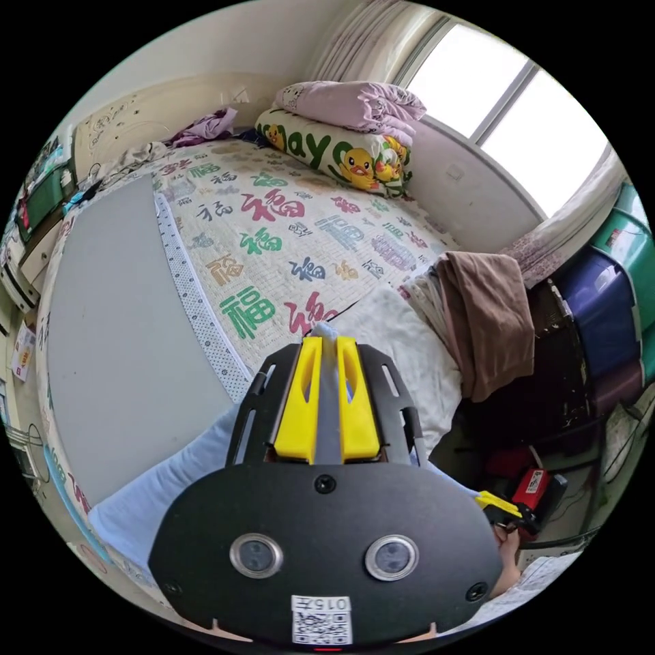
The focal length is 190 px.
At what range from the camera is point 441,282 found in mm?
460

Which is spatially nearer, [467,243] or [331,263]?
[331,263]

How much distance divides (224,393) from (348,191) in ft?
3.225

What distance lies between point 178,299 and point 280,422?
400 millimetres

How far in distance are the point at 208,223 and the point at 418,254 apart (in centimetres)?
76.8

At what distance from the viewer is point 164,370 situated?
259mm

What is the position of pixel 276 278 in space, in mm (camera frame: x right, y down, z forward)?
(-122, -126, 422)

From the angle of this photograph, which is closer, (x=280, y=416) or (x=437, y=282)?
(x=280, y=416)

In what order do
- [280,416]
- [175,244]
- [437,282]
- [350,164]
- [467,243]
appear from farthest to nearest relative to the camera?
[467,243] → [350,164] → [437,282] → [175,244] → [280,416]

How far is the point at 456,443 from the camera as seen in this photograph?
938 mm

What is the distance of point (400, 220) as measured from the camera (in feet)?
2.685

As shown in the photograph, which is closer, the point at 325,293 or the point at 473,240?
the point at 325,293

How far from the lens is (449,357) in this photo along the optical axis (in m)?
0.447

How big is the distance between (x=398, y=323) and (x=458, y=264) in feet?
0.730

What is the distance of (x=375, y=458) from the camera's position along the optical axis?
60mm

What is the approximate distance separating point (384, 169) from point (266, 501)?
1.106 meters

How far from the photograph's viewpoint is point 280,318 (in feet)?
1.264

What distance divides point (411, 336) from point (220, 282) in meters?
0.451

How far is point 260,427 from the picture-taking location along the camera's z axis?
0.066 meters

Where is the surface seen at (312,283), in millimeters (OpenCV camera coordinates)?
(-41, -119, 447)

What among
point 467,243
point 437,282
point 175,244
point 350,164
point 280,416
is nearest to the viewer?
point 280,416

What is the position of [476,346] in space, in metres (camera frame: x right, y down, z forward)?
(0.378, 0.035, 0.405)

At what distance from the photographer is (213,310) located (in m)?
0.345
